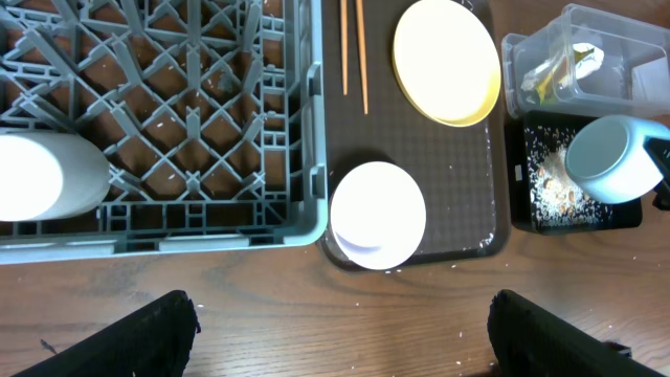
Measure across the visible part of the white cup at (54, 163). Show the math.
Real size ≈ 6.3 cm
Edge pixels: (54, 133), (54, 218)
Size in the image = 218 - 133 = 85 px
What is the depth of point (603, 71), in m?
0.629
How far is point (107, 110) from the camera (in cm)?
32.3
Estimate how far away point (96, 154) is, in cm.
29.2
